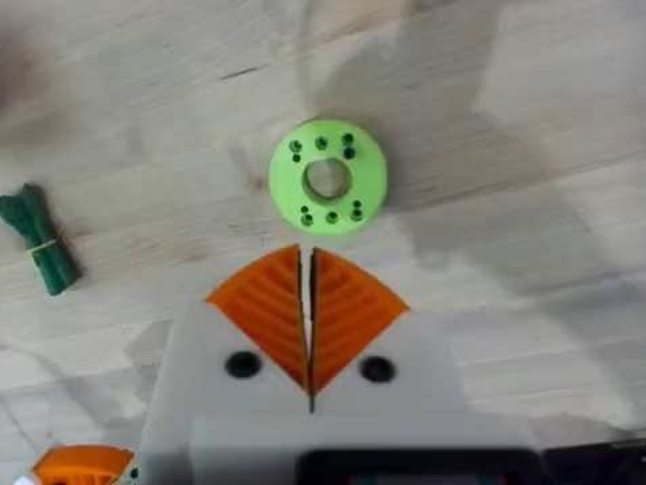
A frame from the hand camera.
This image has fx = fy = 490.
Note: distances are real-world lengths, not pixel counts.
**What's the length of the vector from the point at (377, 135) to the point at (516, 140)? Tell me briefly.**
~9.9 cm

**Give me the depth of the point at (84, 88). Answer in a sentence.**
The point at (84, 88) sits about 38.2 cm away.

**Need depth of the point at (377, 135) from the camera. Tell me briefly.**
About 37.0 cm.

